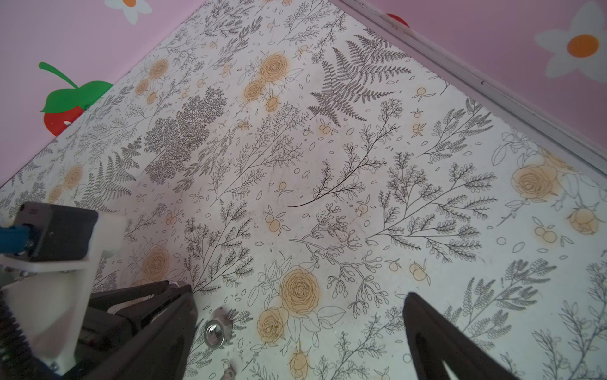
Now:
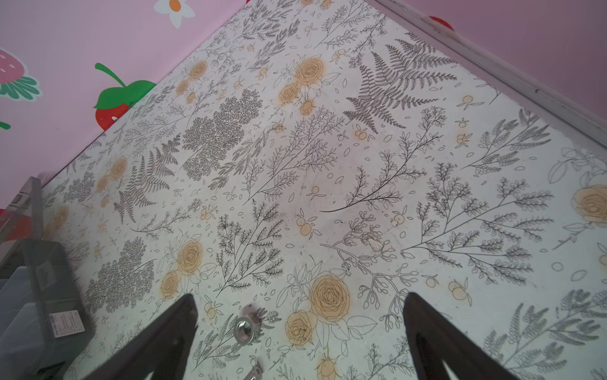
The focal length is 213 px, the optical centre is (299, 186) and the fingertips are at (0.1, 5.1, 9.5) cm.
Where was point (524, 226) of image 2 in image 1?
[472, 206]
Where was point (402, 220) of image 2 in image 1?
[366, 209]
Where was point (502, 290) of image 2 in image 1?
[456, 267]
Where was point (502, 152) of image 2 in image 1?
[452, 139]
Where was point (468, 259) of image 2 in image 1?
[426, 241]
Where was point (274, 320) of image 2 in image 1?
[246, 320]
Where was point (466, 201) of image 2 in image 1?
[423, 187]
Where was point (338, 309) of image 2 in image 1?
[308, 301]
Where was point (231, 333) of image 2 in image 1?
[202, 339]
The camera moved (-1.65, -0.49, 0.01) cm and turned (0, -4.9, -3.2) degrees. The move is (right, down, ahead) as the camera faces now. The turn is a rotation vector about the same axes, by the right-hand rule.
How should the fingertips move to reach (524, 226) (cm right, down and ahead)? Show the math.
Match in image 1: (472, 206)
Lens distortion: small
With the camera's turn undone = (472, 206) rotated by (0, 4.9, 3.2) degrees = (503, 218)
Disparity in x = 503 − 524 = -21 px
Pixels from centre = 503 − 299 = 204 px
Depth = (focal length × move right − pixels from centre × move ahead) ÷ disparity = (213 × (-1.65) − 204 × 0.01) ÷ (-21) = (-351.45 − 2.04) ÷ (-21) = -353.49 ÷ (-21) = 16.8 cm
Right of the camera ≈ 17.8 cm
Down from the camera ≈ 3.0 cm
From the fingertips = (right, down, depth) − fingertips = (17.8, 3.0, 16.8) − (0.1, 5.1, 9.5) = (17.7, -2.1, 7.3) cm
If I closed now, would that point be between the fingertips? no
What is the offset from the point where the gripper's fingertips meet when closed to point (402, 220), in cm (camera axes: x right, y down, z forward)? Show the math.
Match in image 1: (366, 209)
Lens distortion: small
With the camera's turn undone = (366, 209) rotated by (0, 4.9, 3.2) degrees = (385, 214)
Disparity in x = 385 − 402 = -17 px
Pixels from centre = 385 − 299 = 86 px
Depth = (focal length × move right − pixels from centre × move ahead) ÷ disparity = (213 × (-1.65) − 86 × 0.01) ÷ (-17) = (-351.45 − 0.86) ÷ (-17) = -352.31 ÷ (-17) = 20.7 cm
Right of the camera ≈ 10.1 cm
Down from the camera ≈ 3.1 cm
From the fingertips = (right, down, depth) − fingertips = (10.1, 3.1, 20.7) − (0.1, 5.1, 9.5) = (10.0, -2.0, 11.2) cm
If I closed now, would that point be between the fingertips? no
